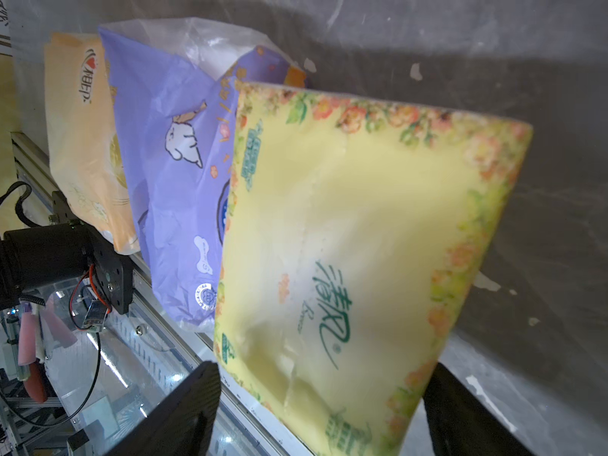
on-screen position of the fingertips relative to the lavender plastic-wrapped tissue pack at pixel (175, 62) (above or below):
below
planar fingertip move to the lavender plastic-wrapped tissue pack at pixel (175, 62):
left 6 centimetres, up 10 centimetres
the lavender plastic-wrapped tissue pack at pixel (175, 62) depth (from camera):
11 centimetres
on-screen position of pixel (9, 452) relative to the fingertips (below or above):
below
